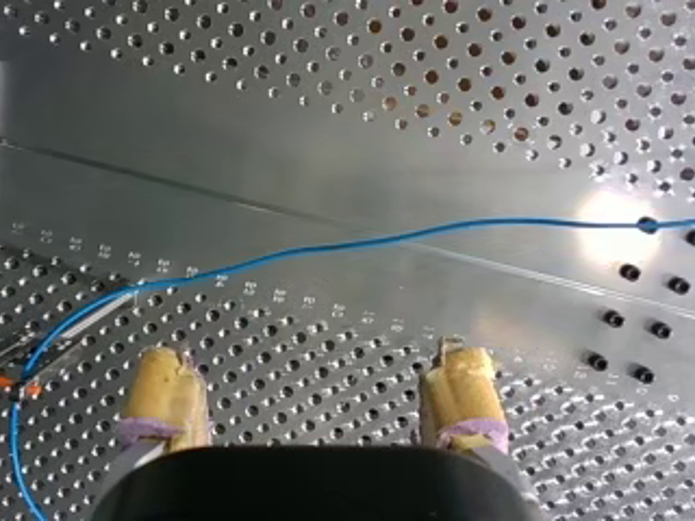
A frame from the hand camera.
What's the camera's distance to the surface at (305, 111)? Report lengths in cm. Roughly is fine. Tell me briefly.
The surface at (305, 111) is at a depth of 40 centimeters.
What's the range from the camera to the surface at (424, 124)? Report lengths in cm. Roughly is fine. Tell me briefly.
The surface at (424, 124) appears at a camera distance of 40 centimeters.
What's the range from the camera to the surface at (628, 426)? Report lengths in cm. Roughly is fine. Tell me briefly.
In camera coordinates, the surface at (628, 426) has a depth of 44 centimeters.
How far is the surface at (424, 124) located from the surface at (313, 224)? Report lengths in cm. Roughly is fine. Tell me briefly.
The surface at (424, 124) and the surface at (313, 224) are 9 centimeters apart.
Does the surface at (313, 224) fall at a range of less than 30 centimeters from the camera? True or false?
False.
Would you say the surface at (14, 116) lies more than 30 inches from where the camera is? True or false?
False.
